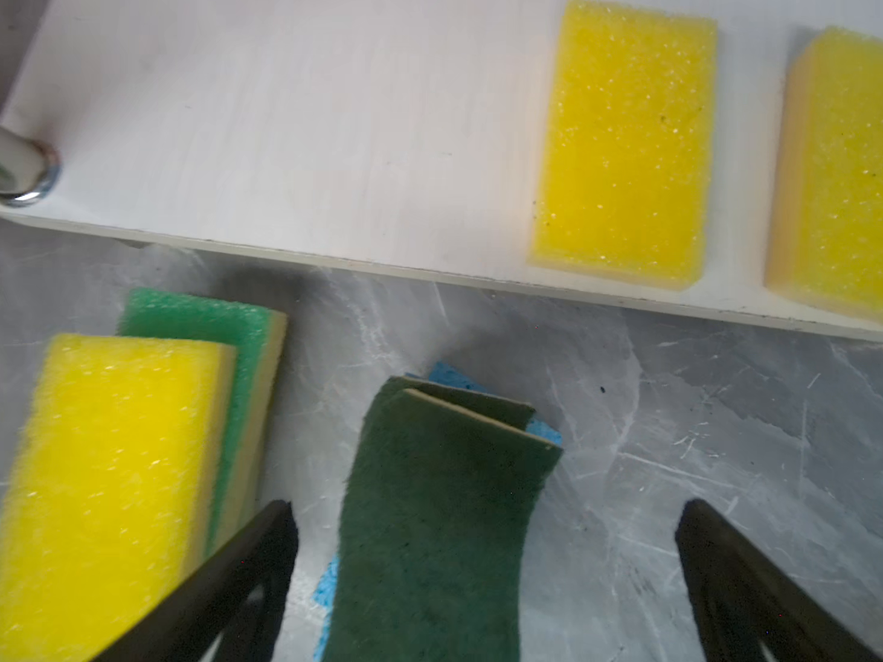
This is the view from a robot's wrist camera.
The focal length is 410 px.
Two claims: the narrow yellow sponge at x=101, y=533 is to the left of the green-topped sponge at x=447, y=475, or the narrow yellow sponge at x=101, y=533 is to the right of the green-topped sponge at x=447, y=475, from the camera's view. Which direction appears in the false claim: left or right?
right
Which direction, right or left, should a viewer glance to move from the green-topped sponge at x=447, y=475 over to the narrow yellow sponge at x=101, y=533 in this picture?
left
